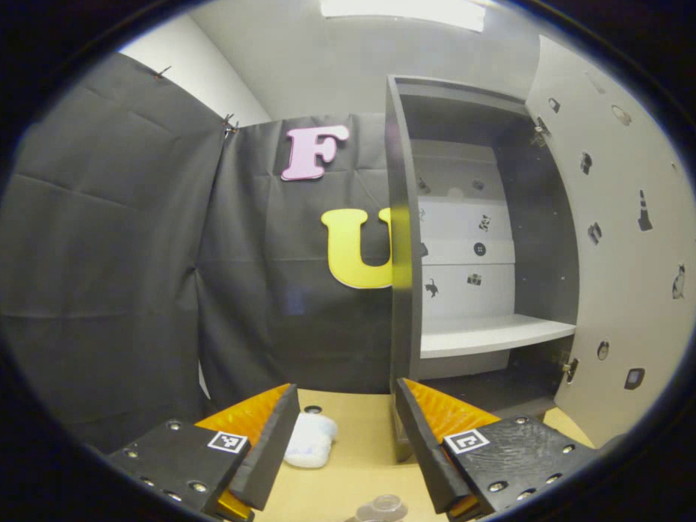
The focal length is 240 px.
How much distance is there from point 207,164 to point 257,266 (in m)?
0.66

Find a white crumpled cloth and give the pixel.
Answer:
(309,447)

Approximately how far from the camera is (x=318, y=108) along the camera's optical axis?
236.0 cm

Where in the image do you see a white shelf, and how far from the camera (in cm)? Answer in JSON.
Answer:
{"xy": [494, 335], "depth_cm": 39.4}

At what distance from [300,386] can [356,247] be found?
26.60 inches

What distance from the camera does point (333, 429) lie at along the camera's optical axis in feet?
1.43

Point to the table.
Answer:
(356,456)

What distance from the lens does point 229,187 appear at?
965 millimetres

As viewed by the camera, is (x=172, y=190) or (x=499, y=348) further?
(x=172, y=190)

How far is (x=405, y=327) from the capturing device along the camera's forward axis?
1.318 feet

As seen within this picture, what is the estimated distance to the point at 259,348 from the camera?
86.4 cm

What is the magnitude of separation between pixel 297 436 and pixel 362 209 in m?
0.88

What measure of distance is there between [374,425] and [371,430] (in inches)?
1.21

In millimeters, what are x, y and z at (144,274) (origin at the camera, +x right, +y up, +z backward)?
(-717, -49, -605)

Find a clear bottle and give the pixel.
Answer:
(380,512)

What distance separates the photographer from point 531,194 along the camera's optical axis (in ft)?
1.63

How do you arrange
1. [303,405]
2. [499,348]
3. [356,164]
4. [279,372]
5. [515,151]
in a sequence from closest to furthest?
[499,348] → [515,151] → [303,405] → [279,372] → [356,164]

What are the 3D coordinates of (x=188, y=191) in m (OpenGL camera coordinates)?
(-0.714, 0.358, -0.840)

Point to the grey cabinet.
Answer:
[404,292]

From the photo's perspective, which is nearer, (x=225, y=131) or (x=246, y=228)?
(x=246, y=228)

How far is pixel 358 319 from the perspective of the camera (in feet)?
2.73

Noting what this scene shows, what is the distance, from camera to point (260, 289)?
2.918 ft
